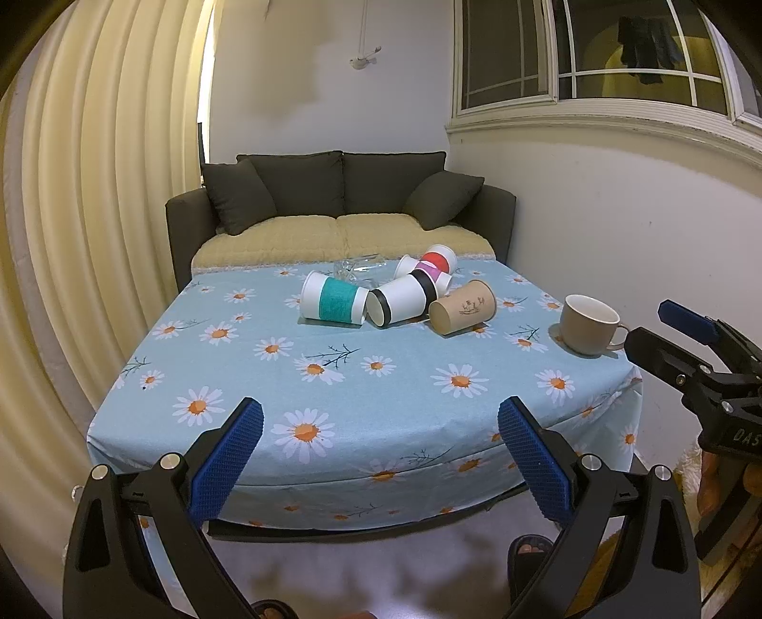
Tell me the coordinates of the beige mug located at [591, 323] in the camera's frame of reference, where the axes are x right, y down, z forward, in inches.
(11.7, 0.3, 13.5)

Roughly where is the brown cup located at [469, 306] relative to the camera, in inches? Use x right, y down, z forward for the axes and give x, y, z.
(4.8, -0.7, 15.9)

